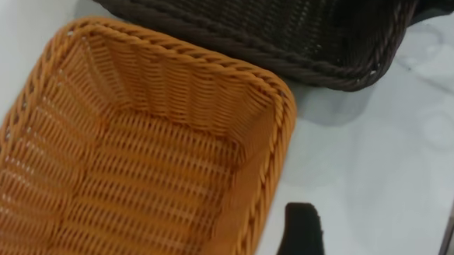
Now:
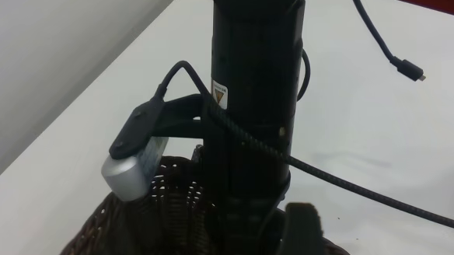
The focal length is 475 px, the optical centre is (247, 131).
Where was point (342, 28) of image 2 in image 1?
out of view
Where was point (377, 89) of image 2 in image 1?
out of view
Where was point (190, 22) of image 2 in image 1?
out of view
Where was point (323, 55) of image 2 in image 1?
out of view
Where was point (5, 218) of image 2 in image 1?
out of view
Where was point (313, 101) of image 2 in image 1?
out of view
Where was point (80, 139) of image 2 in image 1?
out of view
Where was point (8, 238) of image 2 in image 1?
out of view
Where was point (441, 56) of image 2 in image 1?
out of view
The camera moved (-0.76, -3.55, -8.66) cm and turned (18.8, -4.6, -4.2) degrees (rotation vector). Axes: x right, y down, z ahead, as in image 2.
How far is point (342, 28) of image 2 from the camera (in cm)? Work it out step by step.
Same point in image 1: out of view, so can't triangulate
Depth ≈ 75.9 cm
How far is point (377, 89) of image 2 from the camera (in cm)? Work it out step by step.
Same point in image 1: out of view, so can't triangulate
Depth ≈ 67.5 cm
